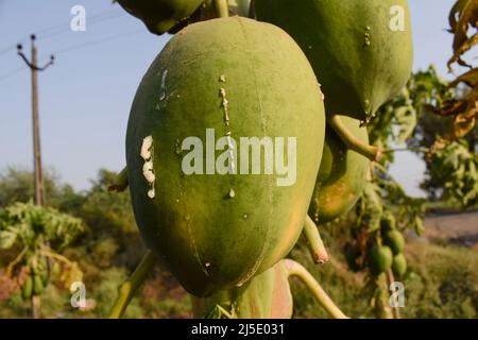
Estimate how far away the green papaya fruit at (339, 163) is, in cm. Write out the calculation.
Edges: (345, 116), (322, 224)
Actual size ≈ 25.6 cm
Size in pixels = sqrt((345 - 322)^2 + (224 - 116)^2) = 110 px
Focal length ≈ 590 px
Distance from the camera = focal length * actual size / size in pixels = 590 * 25.6 / 110 = 137.3 cm
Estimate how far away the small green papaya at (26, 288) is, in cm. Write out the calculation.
Edges: (28, 275), (26, 299)
Actual size ≈ 28.8 cm
Size in pixels = sqrt((28 - 26)^2 + (299 - 275)^2) = 24 px
Distance from the camera = focal length * actual size / size in pixels = 590 * 28.8 / 24 = 708.0 cm
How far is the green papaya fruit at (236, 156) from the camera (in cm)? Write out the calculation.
Edges: (210, 19), (210, 295)
Actual size ≈ 37.9 cm
Size in pixels = 295 - 19 = 276 px
Distance from the camera = focal length * actual size / size in pixels = 590 * 37.9 / 276 = 81.0 cm
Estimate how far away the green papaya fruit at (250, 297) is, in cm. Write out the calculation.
Edges: (192, 297), (292, 297)
Actual size ≈ 19.6 cm
Size in pixels = 292 - 192 = 100 px
Distance from the camera = focal length * actual size / size in pixels = 590 * 19.6 / 100 = 115.6 cm
